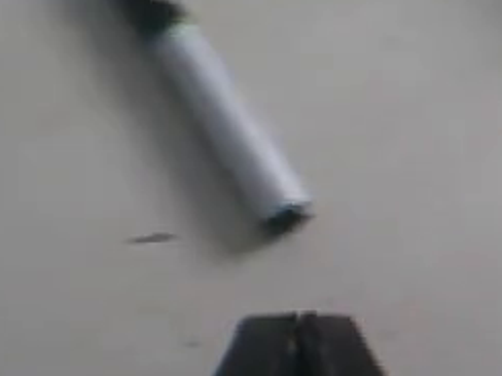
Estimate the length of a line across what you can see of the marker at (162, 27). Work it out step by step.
Actual span ≈ 1.6 cm
Endpoints: (143, 41), (186, 12)
Span in the image = √((186 − 143)² + (41 − 12)²) = 52 px
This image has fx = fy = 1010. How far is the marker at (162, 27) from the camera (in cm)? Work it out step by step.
Distance from the camera = focal length × actual span ÷ span in the image = 1010 × 1.6 ÷ 52 = 31.1 cm
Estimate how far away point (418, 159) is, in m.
0.34
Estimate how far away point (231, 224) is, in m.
0.31
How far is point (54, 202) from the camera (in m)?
0.29
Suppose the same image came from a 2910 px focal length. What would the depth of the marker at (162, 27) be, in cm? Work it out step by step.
Distance from the camera = focal length × actual span ÷ span in the image = 2910 × 1.6 ÷ 52 = 89.5 cm
